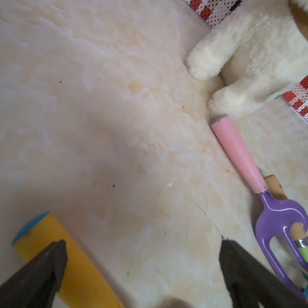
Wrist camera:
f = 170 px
The horizontal and vertical correction to target the blue-capped yellow handle at <85, 274> is 0.037m left and 0.027m down.
